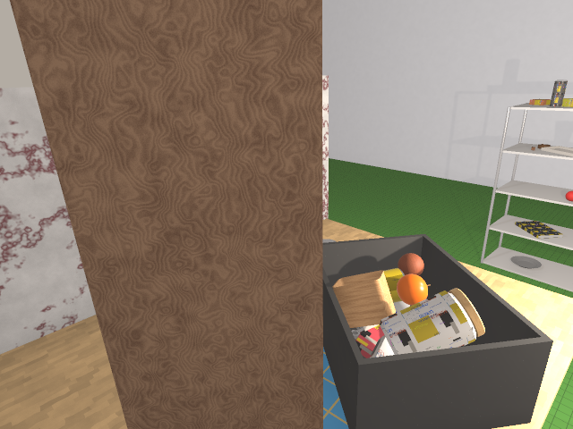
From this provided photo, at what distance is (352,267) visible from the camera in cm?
90.3

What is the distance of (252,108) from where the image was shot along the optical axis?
0.33 metres

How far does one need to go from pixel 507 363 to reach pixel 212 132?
0.54 m

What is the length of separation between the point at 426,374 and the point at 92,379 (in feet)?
2.09

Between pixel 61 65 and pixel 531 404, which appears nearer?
pixel 61 65

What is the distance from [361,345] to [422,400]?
0.15m

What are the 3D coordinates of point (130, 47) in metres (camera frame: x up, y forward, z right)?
(0.141, 0.300, -0.131)

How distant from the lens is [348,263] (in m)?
0.90

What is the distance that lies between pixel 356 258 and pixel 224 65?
2.203 ft

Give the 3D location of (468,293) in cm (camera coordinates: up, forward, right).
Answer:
(-16.0, 72.1, 36.8)

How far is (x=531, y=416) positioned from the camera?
1.933 ft

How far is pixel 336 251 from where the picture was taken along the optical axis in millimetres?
881

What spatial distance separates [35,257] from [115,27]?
706 millimetres

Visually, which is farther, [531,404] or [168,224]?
[531,404]

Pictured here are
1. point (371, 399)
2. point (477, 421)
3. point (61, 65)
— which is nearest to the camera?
point (61, 65)

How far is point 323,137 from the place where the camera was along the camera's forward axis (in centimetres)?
135.6

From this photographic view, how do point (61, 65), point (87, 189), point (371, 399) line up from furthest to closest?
point (371, 399)
point (87, 189)
point (61, 65)

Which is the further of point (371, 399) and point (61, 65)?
point (371, 399)

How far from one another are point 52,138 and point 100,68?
7.8 cm

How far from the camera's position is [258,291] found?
0.40 metres

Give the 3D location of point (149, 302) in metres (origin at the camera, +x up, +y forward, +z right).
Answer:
(-0.096, 0.388, -0.148)

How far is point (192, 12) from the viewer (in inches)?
11.65

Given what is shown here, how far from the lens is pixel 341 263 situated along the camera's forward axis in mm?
894
